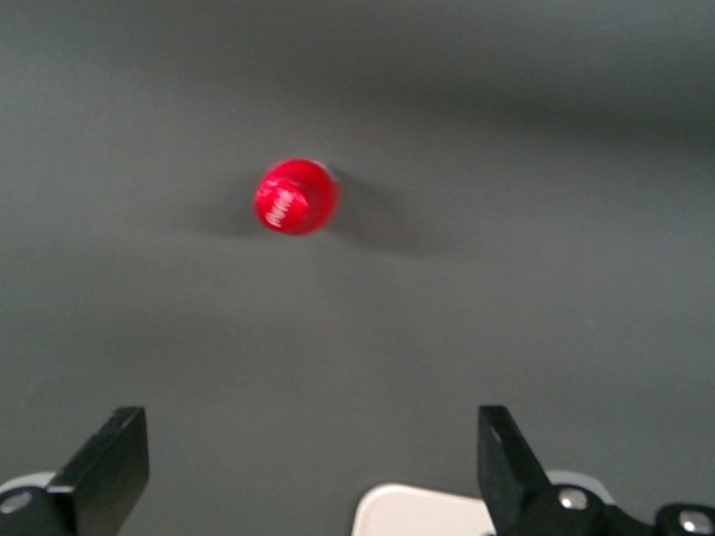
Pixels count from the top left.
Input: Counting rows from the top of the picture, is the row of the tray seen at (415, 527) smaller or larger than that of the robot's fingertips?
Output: Larger.
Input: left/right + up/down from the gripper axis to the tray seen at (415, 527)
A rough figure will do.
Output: 0.08 metres to the right, then 0.27 metres down.
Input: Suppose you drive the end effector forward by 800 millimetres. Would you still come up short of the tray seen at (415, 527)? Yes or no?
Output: No.
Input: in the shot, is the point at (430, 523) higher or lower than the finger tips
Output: Lower.
